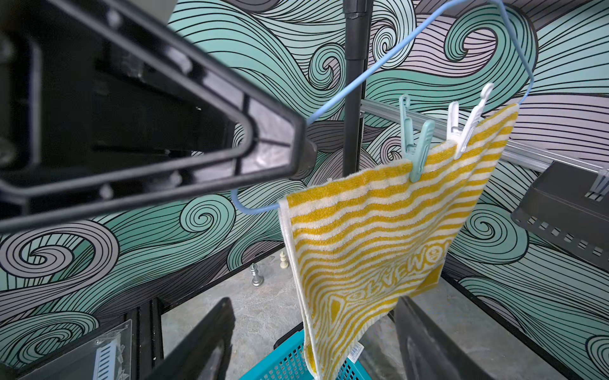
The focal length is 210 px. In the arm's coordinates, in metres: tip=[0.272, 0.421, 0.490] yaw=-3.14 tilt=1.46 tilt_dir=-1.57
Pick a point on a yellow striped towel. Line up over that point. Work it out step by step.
Yellow striped towel: pixel (379, 237)
Spot straight below the gripper: (311, 309)
Offset right in the picture ≈ 0.067 m
Offset up in the picture ≈ 0.104 m
Picture right, in the arm's axes = (cos(yaw), sin(yaw)) = (cos(-3.14), sin(-3.14)) = (-1.000, -0.002)
Picture up, in the arm's axes = (-sin(yaw), cos(yaw)) = (0.002, -1.000)
Move = offset right · picture right + offset up · picture up = 0.067 · (-1.000, -0.002) + 0.104 · (0.002, -1.000) = (-0.067, -0.104) m
New position = tip + move = (0.272, 0.421) + (-0.067, -0.104) = (0.205, 0.317) m
Length of the move = √((-0.067)² + (-0.104)²) = 0.124 m
Lined up before the move (within 0.02 m)? 0.124 ≥ 0.02, so no
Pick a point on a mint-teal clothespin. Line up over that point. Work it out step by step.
Mint-teal clothespin: pixel (424, 143)
Spot straight below the gripper: (311, 309)
Offset right in the picture ≈ 0.106 m
Offset up in the picture ≈ 0.138 m
Picture right, in the arm's axes = (cos(yaw), sin(yaw)) = (cos(-3.14), sin(-3.14)) = (-1.000, -0.002)
Picture up, in the arm's axes = (-sin(yaw), cos(yaw)) = (0.002, -1.000)
Move = offset right · picture right + offset up · picture up = 0.106 · (-1.000, -0.002) + 0.138 · (0.002, -1.000) = (-0.106, -0.138) m
New position = tip + move = (0.272, 0.421) + (-0.106, -0.138) = (0.166, 0.283) m
Length of the move = √((-0.106)² + (-0.138)²) = 0.174 m
Lined up before the move (within 0.02 m)? 0.174 ≥ 0.02, so no
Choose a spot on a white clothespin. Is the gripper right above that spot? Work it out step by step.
White clothespin: pixel (468, 127)
Spot straight below the gripper: (311, 309)
Offset right in the picture ≈ 0.168 m
Offset up in the picture ≈ 0.174 m
Picture right, in the arm's axes = (cos(yaw), sin(yaw)) = (cos(-3.14), sin(-3.14)) = (-1.000, -0.002)
Picture up, in the arm's axes = (-sin(yaw), cos(yaw)) = (0.002, -1.000)
Move = offset right · picture right + offset up · picture up = 0.168 · (-1.000, -0.002) + 0.174 · (0.002, -1.000) = (-0.168, -0.174) m
New position = tip + move = (0.272, 0.421) + (-0.168, -0.174) = (0.104, 0.247) m
Length of the move = √((-0.168)² + (-0.174)²) = 0.242 m
Lined up (within 0.02 m)? 0.242 ≥ 0.02, so no
